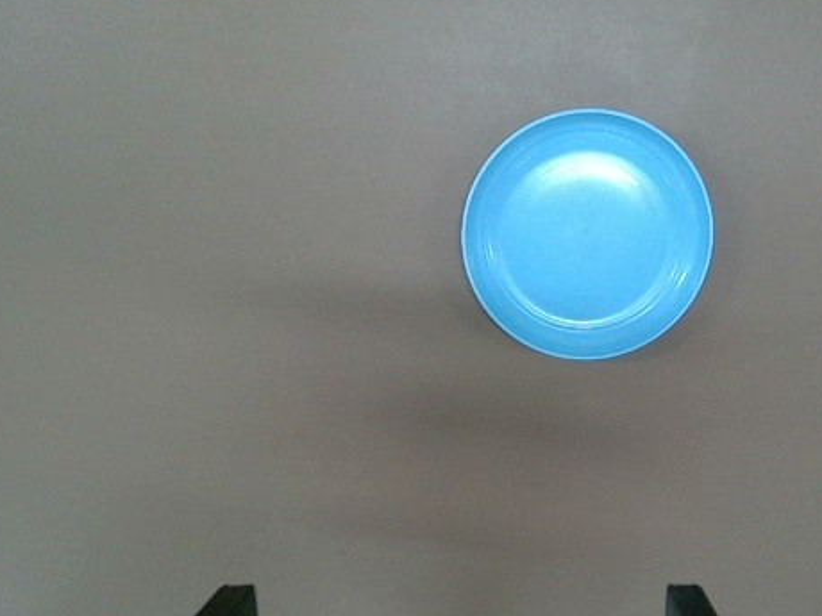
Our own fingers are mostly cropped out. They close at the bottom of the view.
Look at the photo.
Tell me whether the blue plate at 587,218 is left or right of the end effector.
right
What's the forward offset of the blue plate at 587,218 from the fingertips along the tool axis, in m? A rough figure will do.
0.41m
